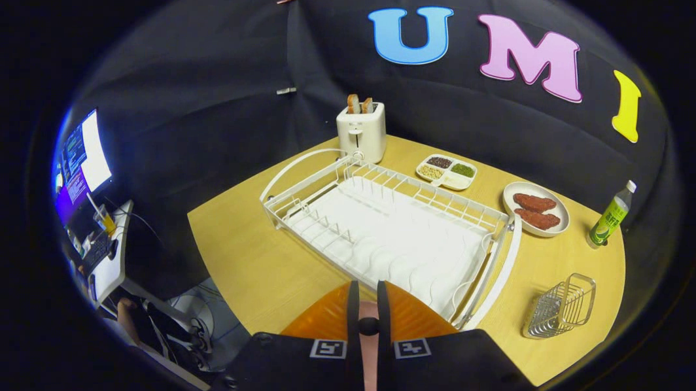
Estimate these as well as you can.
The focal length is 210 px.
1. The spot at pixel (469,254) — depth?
31.6 centimeters
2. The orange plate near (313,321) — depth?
8.7 centimeters
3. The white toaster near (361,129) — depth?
52.5 centimeters
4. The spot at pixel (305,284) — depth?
31.7 centimeters
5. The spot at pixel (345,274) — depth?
32.7 centimeters
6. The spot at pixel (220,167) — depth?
83.2 centimeters
